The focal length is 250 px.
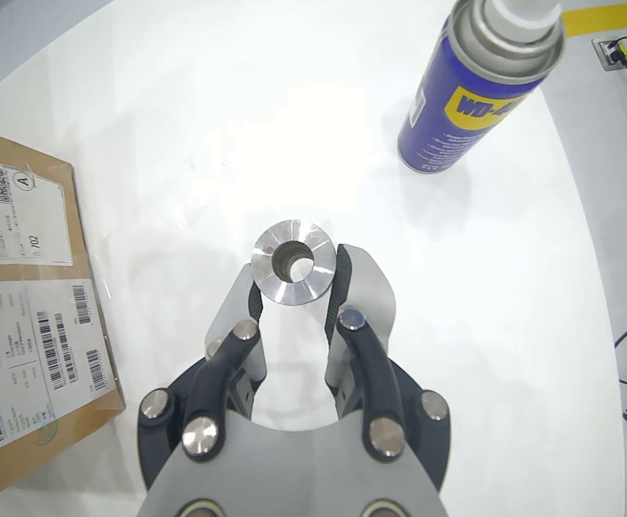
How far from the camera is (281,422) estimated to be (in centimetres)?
18.7

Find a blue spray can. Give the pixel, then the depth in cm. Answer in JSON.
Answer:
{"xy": [478, 80], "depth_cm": 8.7}

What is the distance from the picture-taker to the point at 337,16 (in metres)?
0.187

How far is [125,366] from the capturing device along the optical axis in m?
0.202

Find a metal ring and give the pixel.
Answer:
(294, 266)

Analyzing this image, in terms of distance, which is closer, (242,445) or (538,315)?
(242,445)

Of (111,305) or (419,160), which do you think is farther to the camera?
(111,305)

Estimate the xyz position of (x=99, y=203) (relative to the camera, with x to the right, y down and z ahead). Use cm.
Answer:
(-19.0, -4.7, 20.8)

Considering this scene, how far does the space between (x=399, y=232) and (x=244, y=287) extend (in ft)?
0.400

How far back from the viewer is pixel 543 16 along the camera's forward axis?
0.221 feet

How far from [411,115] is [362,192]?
0.060 m

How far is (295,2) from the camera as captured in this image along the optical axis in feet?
0.624

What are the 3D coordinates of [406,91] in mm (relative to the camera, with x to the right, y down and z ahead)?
(68, -122, 182)

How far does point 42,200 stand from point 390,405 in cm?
27.5

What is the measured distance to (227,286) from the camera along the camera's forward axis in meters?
0.194

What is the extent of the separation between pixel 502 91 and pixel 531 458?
23.2 centimetres

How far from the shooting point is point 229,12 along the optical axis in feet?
0.643

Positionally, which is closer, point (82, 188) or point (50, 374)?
point (50, 374)

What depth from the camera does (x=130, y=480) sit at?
196 mm
